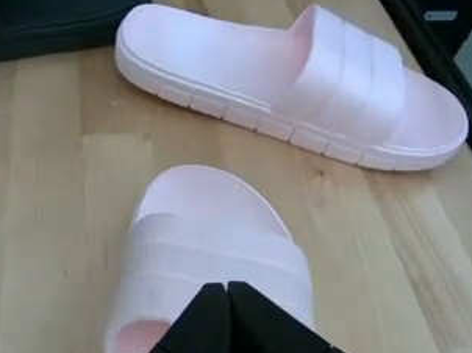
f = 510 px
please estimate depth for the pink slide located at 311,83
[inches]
Its depth is about 12.5in.

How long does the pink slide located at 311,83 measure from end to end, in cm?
Approximately 24.5cm.

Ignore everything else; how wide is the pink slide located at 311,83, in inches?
roughly 3.6in

